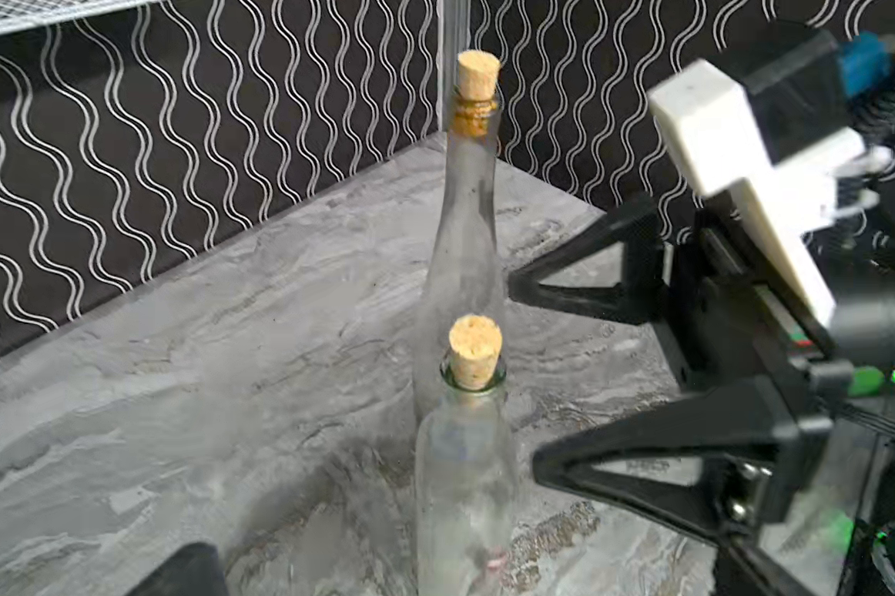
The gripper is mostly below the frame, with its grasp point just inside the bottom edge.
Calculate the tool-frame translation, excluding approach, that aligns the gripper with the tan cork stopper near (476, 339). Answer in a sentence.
It's 1 millimeter right and 28 millimeters down.
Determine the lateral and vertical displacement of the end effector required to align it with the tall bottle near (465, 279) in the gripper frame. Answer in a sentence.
Move the gripper 5 millimeters left and 63 millimeters down.
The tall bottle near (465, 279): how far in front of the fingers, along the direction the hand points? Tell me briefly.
Estimated 239 millimeters.
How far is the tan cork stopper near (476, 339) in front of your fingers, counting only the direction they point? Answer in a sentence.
I'd say 117 millimeters.
